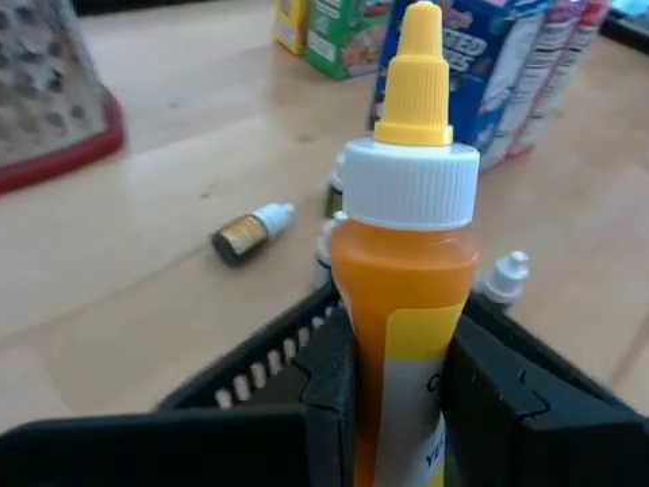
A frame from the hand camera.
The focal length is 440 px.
Query: gripper aperture needed for the small bottle at (x=246, y=234) (centimeters)? Number only.
Result: 1.9
Query: Measure longest side of the small bottle at (x=246, y=234). Report lengths in centimeters. Number only.
Result: 4.6
Query: hey which is further back, the small bottle at (x=246, y=234) or the orange-yellow squeeze bottle at (x=404, y=252)
Result: small bottle
Query: how far is the orange-yellow squeeze bottle at (x=404, y=252) from the small bottle at (x=246, y=234) in real life
Report lengths in centimeters. Number only.
Result: 15.6
